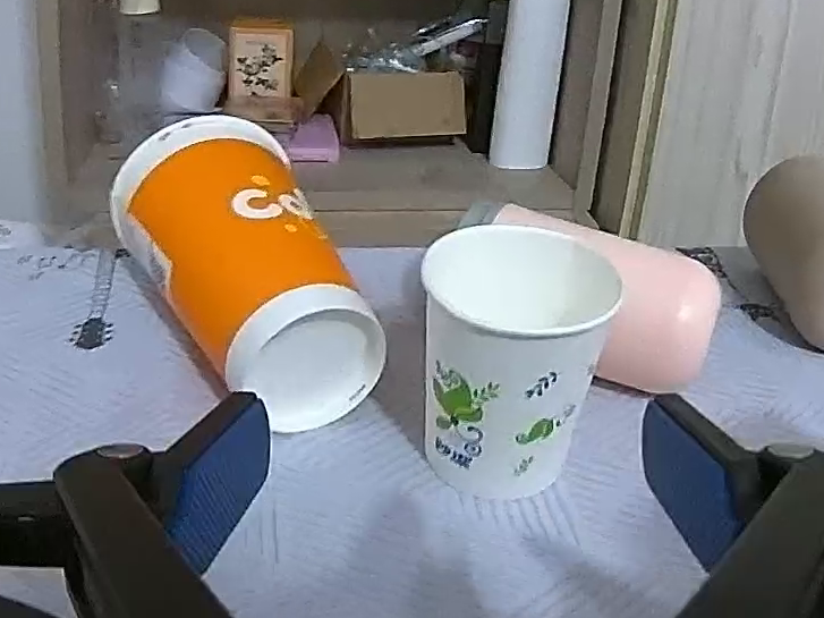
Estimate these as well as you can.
Seen by the camera, which item is not farther left, the white paper cup seen at (x=514, y=377) or the orange cup seen at (x=247, y=284)? the white paper cup
If the orange cup seen at (x=247, y=284) were nudged slightly leftward in the image, would it get farther sideways from the white paper cup seen at (x=514, y=377)? yes
